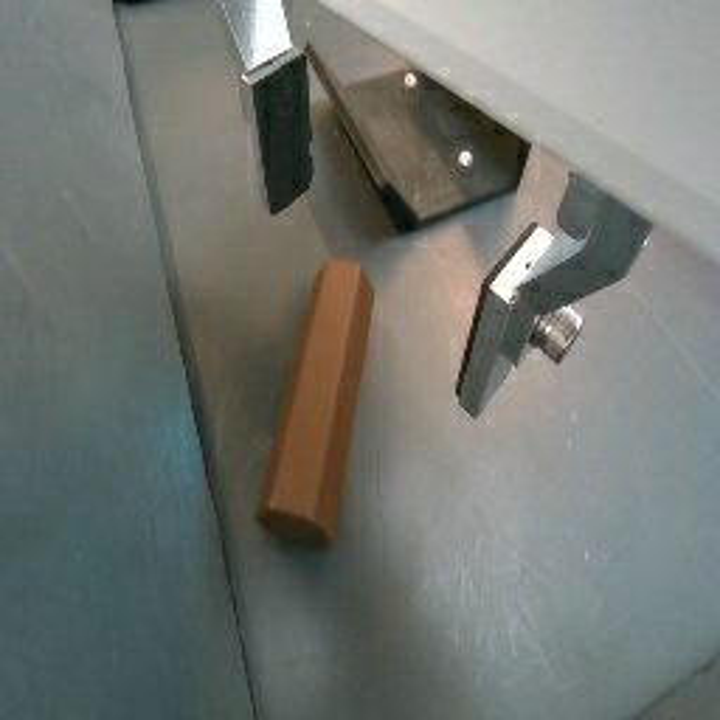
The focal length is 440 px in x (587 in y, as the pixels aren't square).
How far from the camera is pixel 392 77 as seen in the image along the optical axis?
333 mm

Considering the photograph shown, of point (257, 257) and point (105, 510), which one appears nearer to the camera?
point (105, 510)

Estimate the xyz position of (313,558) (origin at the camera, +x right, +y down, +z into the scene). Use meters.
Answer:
(-0.016, 0.063, 0.186)

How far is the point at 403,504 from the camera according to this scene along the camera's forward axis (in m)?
0.197

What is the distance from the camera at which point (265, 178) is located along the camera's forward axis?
16.6 centimetres

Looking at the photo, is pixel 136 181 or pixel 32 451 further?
pixel 136 181

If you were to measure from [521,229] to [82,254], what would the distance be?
0.244 m

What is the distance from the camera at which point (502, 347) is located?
111mm

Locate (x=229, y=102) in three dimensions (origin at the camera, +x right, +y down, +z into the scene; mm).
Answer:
(-92, -145, 328)

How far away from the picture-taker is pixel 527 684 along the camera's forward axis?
0.167 metres

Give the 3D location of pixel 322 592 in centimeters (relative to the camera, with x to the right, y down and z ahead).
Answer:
(-1.2, 7.2, 18.0)

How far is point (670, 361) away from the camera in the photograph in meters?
0.233

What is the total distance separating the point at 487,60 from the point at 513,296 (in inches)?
1.79

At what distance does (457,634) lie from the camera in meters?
0.174

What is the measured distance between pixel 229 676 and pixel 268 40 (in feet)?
0.539

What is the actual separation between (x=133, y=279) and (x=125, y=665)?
13.8 centimetres

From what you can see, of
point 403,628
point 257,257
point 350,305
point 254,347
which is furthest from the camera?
point 257,257

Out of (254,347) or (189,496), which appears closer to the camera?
(189,496)

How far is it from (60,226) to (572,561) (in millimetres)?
257

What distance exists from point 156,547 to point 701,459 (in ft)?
0.800

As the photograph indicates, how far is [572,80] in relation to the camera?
0.062 m

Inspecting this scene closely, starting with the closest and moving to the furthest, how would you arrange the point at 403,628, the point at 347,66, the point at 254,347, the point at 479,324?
the point at 479,324 → the point at 403,628 → the point at 254,347 → the point at 347,66

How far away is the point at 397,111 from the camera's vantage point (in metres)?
0.314
